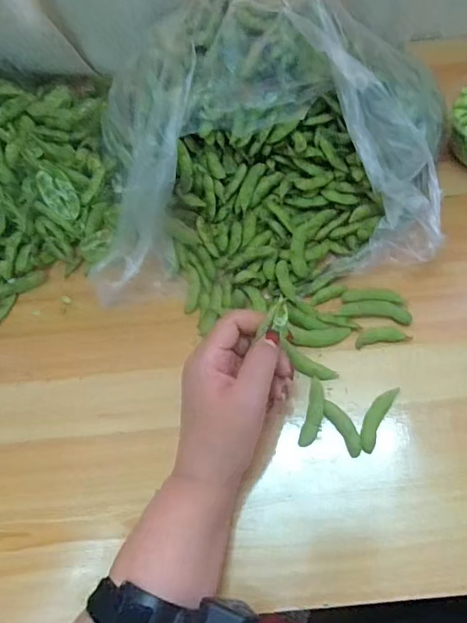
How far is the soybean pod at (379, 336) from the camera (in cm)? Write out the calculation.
Endpoints: (354, 345), (411, 336)
Real size ≈ 5.0 cm
Size in pixels = √((411 - 354)² + (345 - 336)²) = 58 px
Focal length ≈ 480 px
Depth = focal length × real size / size in pixels = 480 × 5.0 / 58 = 41.4 cm
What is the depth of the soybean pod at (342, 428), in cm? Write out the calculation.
Endpoints: (325, 399), (360, 453)
Real size ≈ 5.1 cm
Size in pixels = √((360 - 325)² + (453 - 399)²) = 64 px
Depth = focal length × real size / size in pixels = 480 × 5.1 / 64 = 38.2 cm
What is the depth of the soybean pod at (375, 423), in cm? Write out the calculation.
Endpoints: (394, 388), (365, 453)
Real size ≈ 5.8 cm
Size in pixels = √((394 - 365)² + (453 - 388)²) = 71 px
Depth = focal length × real size / size in pixels = 480 × 5.8 / 71 = 39.2 cm
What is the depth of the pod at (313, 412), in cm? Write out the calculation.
Endpoints: (319, 380), (305, 447)
Real size ≈ 5.6 cm
Size in pixels = √((319 - 305)² + (447 - 380)²) = 68 px
Depth = focal length × real size / size in pixels = 480 × 5.6 / 68 = 39.5 cm
